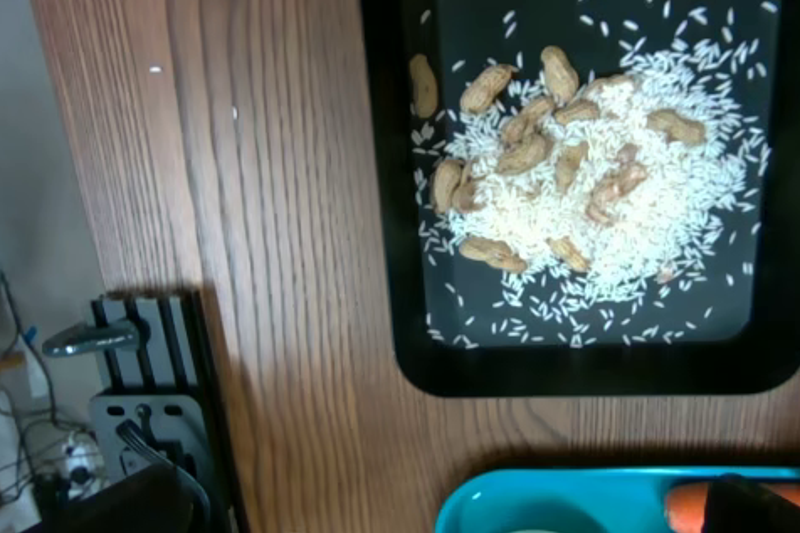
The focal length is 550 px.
Please estimate the fingertips' distance from the tray seen at column 476, row 350.
[1] 36.9 inches
[2] 8.0 inches
[3] 17.2 inches
-> [2]
